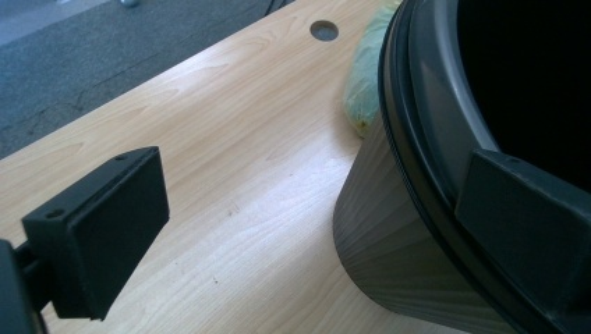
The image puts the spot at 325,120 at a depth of 43.7 cm.
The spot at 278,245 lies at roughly 36.0 cm from the camera.
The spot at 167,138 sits 40.8 cm from the camera.
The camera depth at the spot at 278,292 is 33.9 cm.
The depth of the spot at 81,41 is 126.2 cm.
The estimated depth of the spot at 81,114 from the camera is 111.8 cm.
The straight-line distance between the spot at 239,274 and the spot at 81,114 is 111.2 cm.
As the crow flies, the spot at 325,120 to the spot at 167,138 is 22.0 cm.
